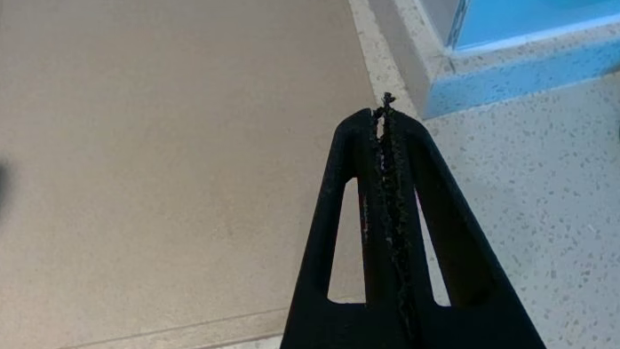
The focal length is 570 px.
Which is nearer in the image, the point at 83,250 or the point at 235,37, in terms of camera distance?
the point at 83,250

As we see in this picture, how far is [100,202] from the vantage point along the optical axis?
0.337 m

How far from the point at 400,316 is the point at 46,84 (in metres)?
0.350

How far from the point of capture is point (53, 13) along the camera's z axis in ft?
1.304

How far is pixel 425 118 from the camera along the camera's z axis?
0.365 m

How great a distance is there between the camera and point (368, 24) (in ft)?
1.302

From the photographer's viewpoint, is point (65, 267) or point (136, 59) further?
point (136, 59)

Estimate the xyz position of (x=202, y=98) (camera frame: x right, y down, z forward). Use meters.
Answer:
(-0.069, -0.049, 0.367)

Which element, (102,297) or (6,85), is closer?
(102,297)

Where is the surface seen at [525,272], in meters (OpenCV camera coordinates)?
(0.122, 0.055, 0.321)

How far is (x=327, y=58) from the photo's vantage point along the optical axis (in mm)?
381

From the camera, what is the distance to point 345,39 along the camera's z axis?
38.8 centimetres

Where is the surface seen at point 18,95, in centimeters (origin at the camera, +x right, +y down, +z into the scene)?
(-18.7, -5.1, 36.9)

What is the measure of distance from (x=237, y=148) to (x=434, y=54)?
131 millimetres

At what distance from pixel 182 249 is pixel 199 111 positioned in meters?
0.090

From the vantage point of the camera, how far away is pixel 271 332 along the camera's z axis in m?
0.306

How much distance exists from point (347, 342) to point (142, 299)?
25.4 centimetres

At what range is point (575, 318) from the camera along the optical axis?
0.309m

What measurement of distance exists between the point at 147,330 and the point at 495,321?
0.841ft

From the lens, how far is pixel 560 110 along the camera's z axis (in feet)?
1.211

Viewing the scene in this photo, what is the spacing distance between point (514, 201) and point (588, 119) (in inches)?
3.27
